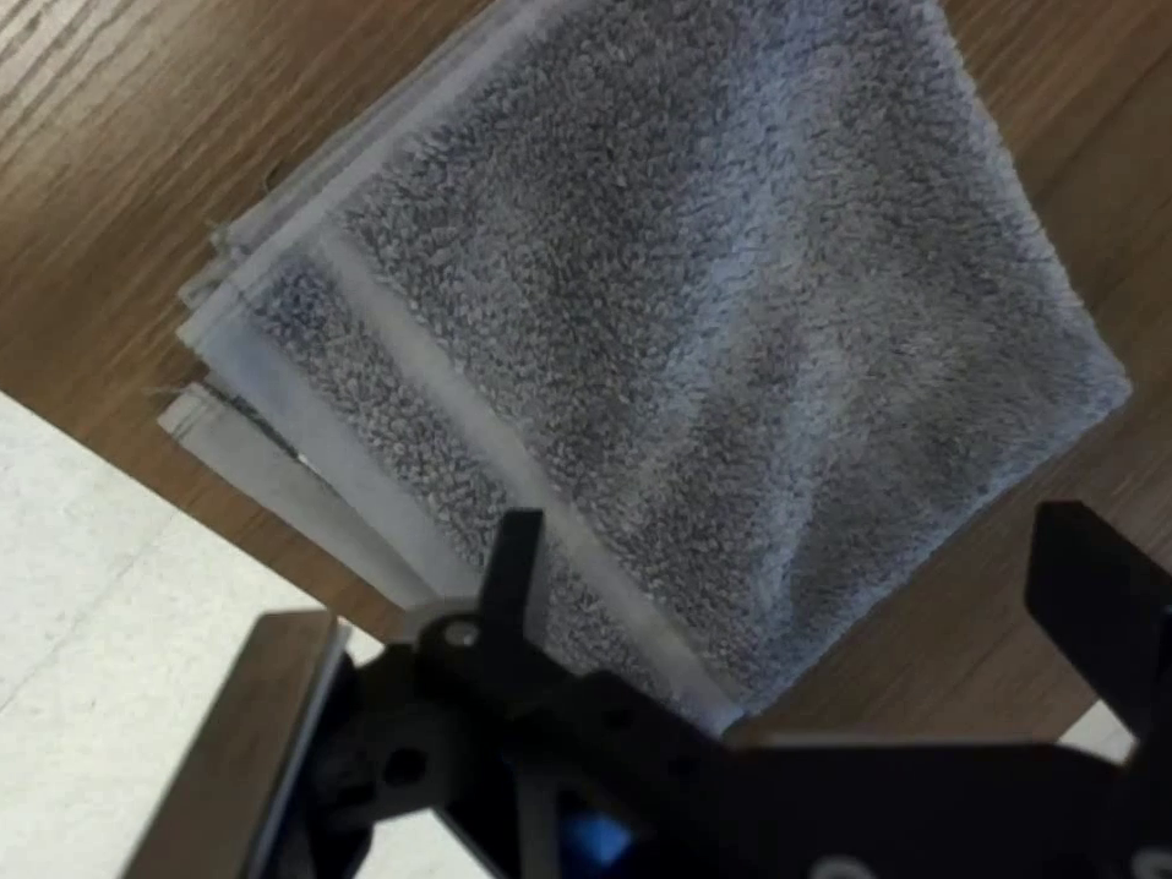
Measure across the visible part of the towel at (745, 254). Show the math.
Real span ≈ 16.3 cm
Opposite edges: (398, 551), (963, 68)
Span in pixels = sqrt((963 - 398)^2 + (551 - 68)^2) = 743 px
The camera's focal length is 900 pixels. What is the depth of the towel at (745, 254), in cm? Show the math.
Distance from the camera = focal length * real span / span in pixels = 900 * 16.3 / 743 = 19.7 cm
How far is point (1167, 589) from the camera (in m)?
0.128
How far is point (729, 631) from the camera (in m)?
0.226
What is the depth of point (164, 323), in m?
0.196
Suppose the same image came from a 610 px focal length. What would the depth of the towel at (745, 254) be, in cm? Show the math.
Distance from the camera = focal length * real span / span in pixels = 610 * 16.3 / 743 = 13.4 cm
